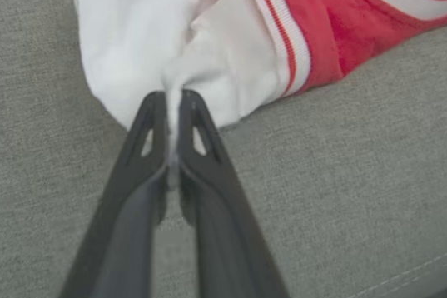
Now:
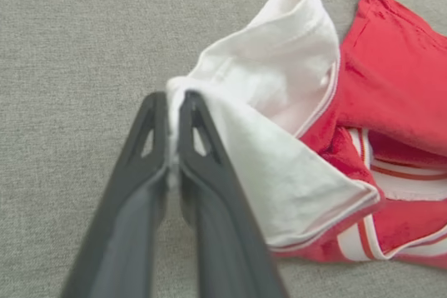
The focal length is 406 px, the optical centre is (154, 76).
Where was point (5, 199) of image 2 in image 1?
out of view
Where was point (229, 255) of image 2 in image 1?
on the gripper
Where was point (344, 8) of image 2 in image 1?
out of view
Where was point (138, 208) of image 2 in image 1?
on the gripper
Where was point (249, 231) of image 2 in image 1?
on the gripper
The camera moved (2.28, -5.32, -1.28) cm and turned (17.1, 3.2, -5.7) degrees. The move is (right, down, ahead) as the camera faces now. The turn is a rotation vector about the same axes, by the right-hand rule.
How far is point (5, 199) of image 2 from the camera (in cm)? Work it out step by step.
Same point in image 1: out of view, so can't triangulate
Depth ≈ 20.7 cm
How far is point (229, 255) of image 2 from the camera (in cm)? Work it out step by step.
Same point in image 1: it moves with the camera, so can't triangulate
Depth ≈ 6.5 cm
